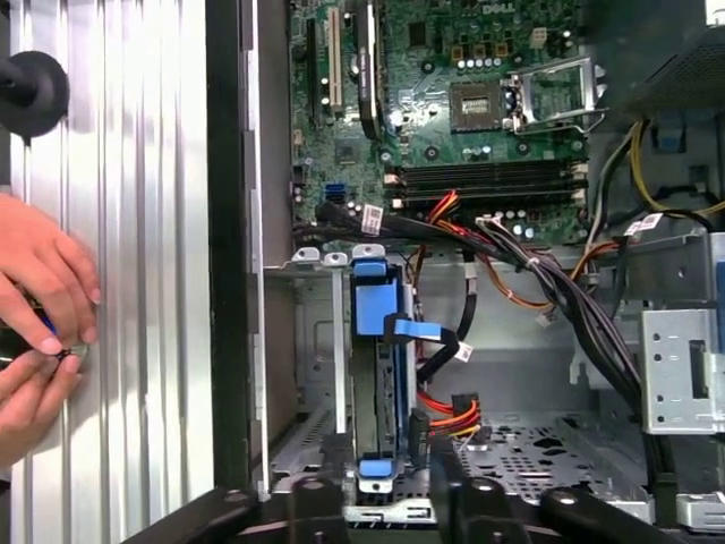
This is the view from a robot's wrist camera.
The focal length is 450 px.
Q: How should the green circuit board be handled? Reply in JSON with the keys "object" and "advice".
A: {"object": "green circuit board", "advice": "Switch off and unplug the power, guard against static, and hold the board by its edges without touching the socket contacts."}
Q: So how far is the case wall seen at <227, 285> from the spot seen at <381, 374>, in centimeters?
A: 9.3 centimeters.
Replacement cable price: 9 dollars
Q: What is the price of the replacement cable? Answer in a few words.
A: 9 dollars
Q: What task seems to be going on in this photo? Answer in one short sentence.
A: Someone seems to be assembling or taking apart a desktop computer.
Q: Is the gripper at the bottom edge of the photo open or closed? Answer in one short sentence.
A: It looks at least partly open, with a gap between its two dark fingers.
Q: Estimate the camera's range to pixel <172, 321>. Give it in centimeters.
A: 41.5 centimeters.
